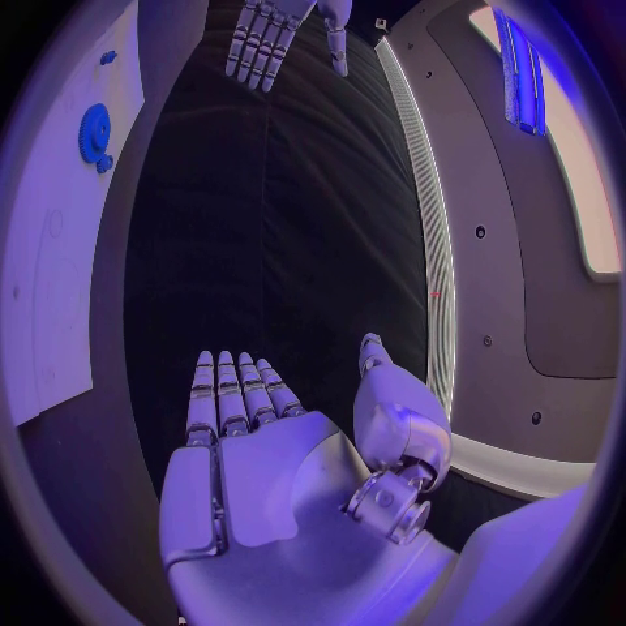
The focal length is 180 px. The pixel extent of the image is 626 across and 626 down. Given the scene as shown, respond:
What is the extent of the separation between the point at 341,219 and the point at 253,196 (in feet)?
1.425

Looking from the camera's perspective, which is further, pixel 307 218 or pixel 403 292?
pixel 403 292

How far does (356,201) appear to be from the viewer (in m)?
0.894

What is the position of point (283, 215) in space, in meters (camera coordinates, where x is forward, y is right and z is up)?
(0.667, -0.099, 0.315)

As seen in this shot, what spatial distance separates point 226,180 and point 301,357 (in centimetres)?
62.3

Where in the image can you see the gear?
(93, 133)

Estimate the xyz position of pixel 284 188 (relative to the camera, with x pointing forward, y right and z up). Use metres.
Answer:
(0.674, -0.099, 0.425)

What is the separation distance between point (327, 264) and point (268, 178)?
0.396 m

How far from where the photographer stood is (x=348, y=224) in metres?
0.849

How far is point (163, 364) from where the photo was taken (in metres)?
0.424

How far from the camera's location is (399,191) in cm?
116.9

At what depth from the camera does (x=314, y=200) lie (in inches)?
29.50

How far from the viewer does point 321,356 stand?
723 mm

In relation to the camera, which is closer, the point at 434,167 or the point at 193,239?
the point at 193,239

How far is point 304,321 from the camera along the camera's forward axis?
691 millimetres

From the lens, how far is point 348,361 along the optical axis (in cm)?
79.6

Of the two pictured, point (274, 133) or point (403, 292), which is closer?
point (274, 133)

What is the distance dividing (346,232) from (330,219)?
10.1 cm
